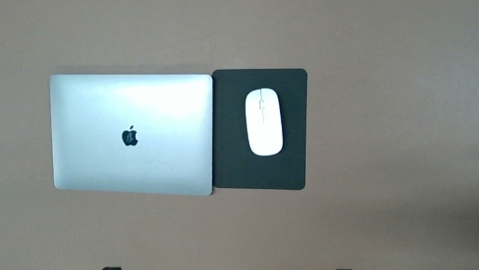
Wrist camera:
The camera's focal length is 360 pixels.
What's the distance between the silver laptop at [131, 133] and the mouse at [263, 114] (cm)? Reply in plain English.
The vector from the silver laptop at [131, 133] to the mouse at [263, 114] has a length of 24.1 centimeters.
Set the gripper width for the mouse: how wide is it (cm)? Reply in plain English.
The true width of the mouse is 5.8 centimeters.
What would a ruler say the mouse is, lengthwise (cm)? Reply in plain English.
The longest side of the mouse is approximately 11.4 centimeters.
